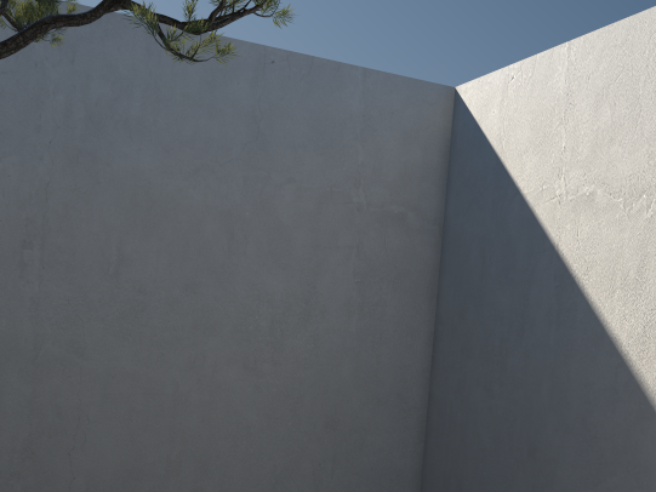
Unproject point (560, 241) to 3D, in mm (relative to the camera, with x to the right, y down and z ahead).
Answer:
(1175, -27, 5385)

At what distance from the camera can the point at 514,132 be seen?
5.97 m

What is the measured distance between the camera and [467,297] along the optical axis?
6.24m

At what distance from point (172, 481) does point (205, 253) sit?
4.19ft

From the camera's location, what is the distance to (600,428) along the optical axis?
15.9 ft

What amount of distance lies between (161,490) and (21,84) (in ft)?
7.38

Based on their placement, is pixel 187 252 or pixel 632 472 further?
pixel 187 252

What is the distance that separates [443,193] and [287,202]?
1.01 m

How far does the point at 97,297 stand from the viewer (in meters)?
5.88

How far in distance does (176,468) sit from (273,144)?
1.91 metres

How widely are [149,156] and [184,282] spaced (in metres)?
0.70

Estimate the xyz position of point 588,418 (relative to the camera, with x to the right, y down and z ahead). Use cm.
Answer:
(123, 81, 495)

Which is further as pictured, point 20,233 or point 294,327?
point 294,327

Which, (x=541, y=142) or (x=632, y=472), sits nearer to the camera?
(x=632, y=472)

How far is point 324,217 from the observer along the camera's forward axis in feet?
20.9

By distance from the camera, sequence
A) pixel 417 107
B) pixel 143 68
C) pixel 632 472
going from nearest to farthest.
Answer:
pixel 632 472
pixel 143 68
pixel 417 107

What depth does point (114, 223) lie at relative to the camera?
5944 millimetres

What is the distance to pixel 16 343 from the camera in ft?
18.8

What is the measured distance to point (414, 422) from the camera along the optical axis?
21.3ft

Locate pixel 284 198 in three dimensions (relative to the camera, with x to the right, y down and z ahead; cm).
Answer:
(-24, -27, 629)

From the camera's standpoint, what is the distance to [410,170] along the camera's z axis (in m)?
6.59

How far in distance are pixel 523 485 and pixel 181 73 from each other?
2900 mm

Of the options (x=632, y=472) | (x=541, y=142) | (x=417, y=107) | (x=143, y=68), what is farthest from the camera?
(x=417, y=107)
